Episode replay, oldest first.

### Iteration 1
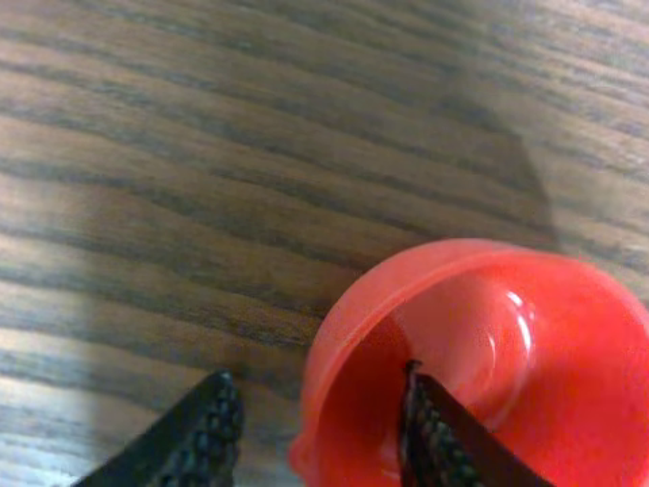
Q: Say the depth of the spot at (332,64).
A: 10.0 cm.
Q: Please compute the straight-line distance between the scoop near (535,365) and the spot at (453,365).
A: 1.8 cm.

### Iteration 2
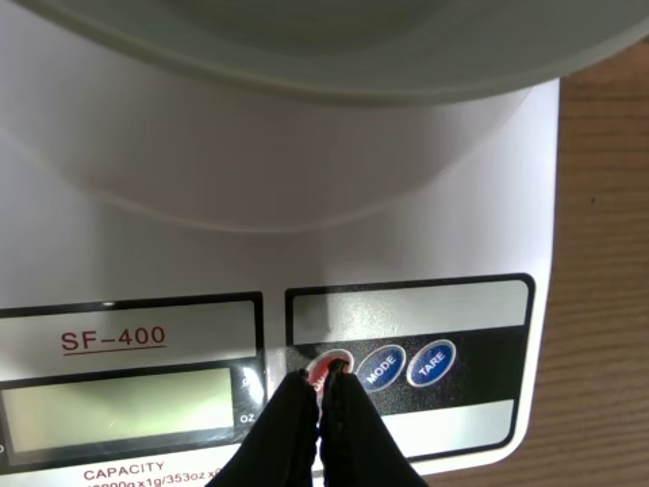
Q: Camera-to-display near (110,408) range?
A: 10.4 cm.

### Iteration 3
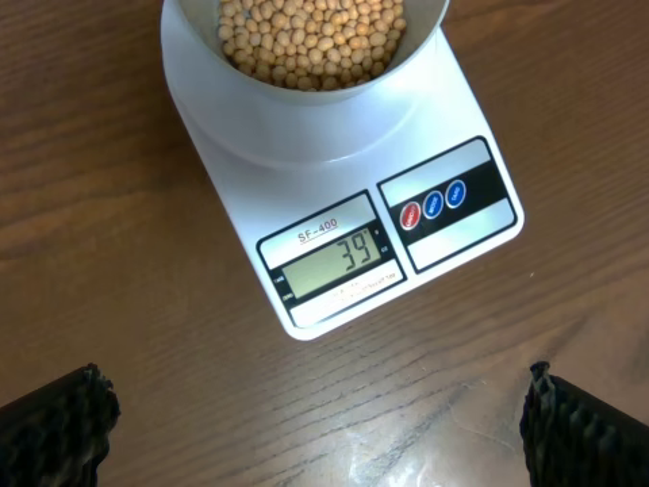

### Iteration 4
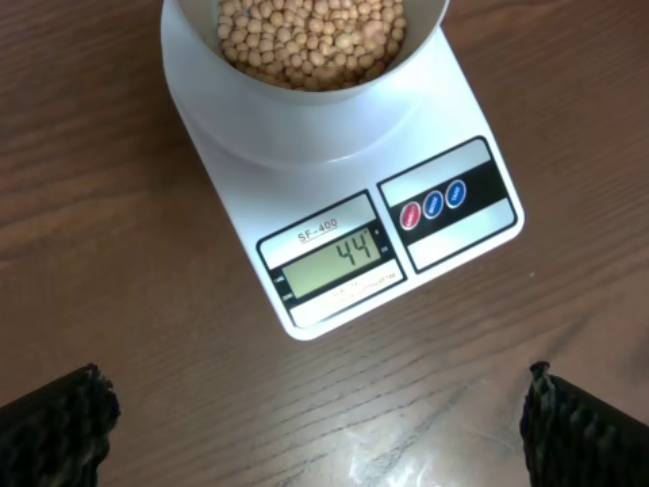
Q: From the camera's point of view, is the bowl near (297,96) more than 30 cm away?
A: No.
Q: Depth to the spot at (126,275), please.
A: 25.0 cm.

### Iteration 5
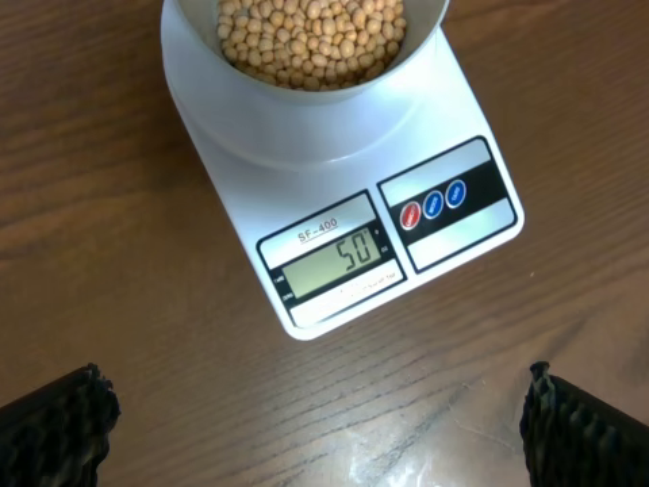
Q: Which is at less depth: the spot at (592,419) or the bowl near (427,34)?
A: The spot at (592,419).
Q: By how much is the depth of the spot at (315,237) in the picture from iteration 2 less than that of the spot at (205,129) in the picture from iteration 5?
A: 11.5 cm.
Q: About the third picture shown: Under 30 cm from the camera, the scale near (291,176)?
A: Yes.
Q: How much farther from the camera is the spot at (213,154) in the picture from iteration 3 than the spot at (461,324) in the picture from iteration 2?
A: 11.4 cm.
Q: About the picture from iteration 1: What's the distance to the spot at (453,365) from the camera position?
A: 9.8 cm.
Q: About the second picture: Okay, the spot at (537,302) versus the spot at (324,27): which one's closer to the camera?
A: The spot at (324,27).
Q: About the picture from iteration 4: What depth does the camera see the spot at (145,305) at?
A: 25.0 cm.
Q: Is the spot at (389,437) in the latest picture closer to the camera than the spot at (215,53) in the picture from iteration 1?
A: No.
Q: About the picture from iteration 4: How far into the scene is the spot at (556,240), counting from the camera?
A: 26.9 cm.
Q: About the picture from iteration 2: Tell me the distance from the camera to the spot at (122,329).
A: 10.0 cm.
